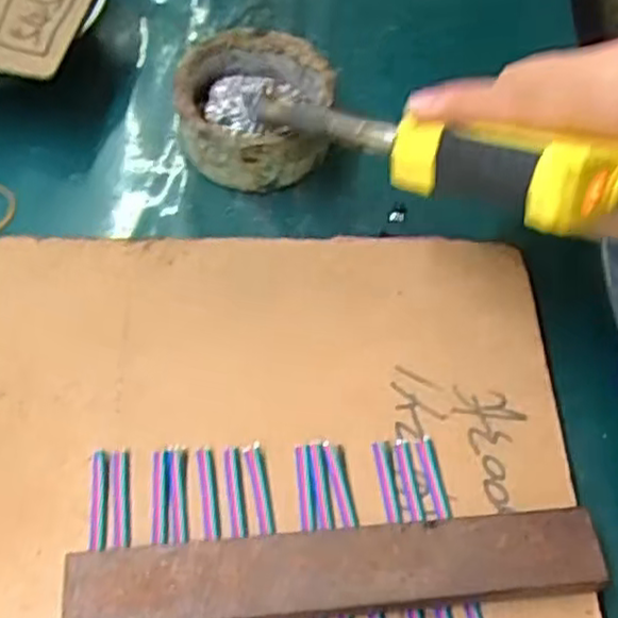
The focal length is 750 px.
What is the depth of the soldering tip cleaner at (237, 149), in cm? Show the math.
Endpoints: (254, 28), (254, 192)
True size ≈ 8.7 cm
Size in the image = 192 - 28 = 164 px
Distance from the camera = focal length · true size / size in the image = 750 · 8.7 / 164 = 39.8 cm
